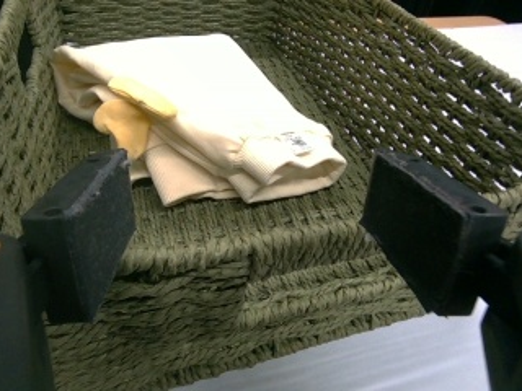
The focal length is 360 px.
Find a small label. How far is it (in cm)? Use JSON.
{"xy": [292, 139], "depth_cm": 24.6}
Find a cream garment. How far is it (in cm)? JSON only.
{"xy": [240, 134], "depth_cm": 22.4}
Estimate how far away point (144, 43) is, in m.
0.295
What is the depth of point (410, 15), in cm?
24.3
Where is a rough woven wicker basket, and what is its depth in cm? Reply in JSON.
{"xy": [250, 254], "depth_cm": 10.8}
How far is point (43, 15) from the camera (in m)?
0.277
